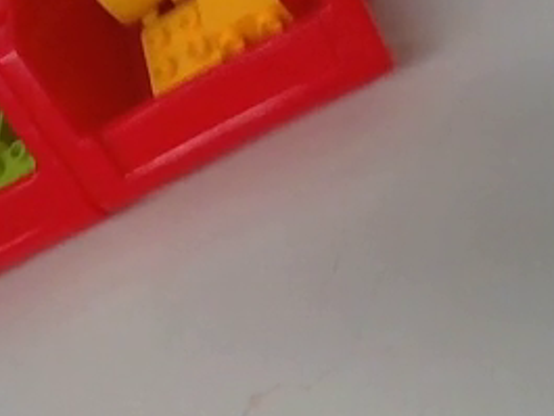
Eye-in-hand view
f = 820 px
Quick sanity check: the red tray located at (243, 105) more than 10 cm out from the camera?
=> Yes.
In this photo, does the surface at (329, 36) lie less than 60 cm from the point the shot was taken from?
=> Yes.
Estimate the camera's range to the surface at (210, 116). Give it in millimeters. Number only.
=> 291
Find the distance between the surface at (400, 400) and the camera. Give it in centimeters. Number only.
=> 26.0
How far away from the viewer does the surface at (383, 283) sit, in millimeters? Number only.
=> 279
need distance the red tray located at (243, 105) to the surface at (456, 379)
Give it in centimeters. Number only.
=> 11.7
